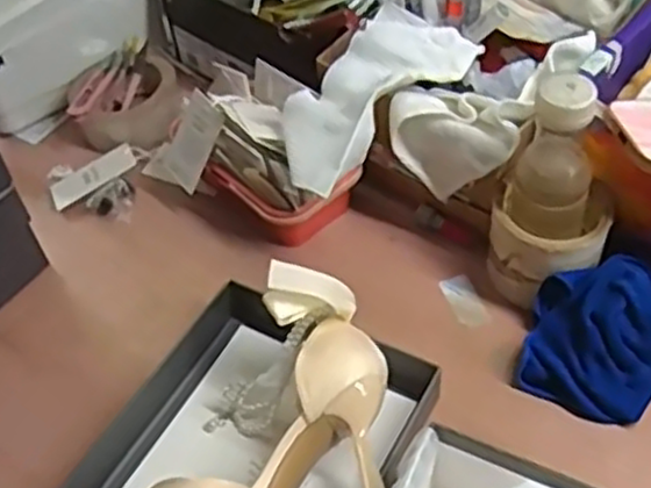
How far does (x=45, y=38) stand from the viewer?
790 mm

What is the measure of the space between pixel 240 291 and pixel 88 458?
6.62 inches

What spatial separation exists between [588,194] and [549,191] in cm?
3.3

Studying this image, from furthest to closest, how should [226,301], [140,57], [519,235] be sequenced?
[140,57] > [226,301] > [519,235]

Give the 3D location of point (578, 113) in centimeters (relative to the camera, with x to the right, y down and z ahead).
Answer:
(16.7, -8.6, 54.2)

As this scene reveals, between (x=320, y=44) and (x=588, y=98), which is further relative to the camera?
(x=320, y=44)

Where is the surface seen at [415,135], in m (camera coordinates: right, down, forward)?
(0.070, -0.085, 0.649)

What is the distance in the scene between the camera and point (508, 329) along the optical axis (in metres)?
0.65

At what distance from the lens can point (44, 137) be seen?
850 mm

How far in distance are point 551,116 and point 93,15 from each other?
46.5 centimetres

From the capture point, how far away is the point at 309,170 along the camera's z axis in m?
0.61

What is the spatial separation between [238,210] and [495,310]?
9.54 inches

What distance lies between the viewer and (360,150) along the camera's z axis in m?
0.61

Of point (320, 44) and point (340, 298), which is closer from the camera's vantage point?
point (340, 298)

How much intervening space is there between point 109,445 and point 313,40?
36.0cm

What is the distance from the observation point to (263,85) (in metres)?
0.73

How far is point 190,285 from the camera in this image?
711 millimetres

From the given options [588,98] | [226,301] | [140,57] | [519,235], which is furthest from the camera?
[140,57]

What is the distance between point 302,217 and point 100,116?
24.7 centimetres

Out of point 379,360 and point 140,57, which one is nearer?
point 379,360

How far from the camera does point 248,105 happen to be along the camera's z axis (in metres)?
0.72

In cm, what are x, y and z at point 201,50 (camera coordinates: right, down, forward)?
(-12.8, -20.1, 87.9)

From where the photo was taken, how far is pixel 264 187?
2.200ft
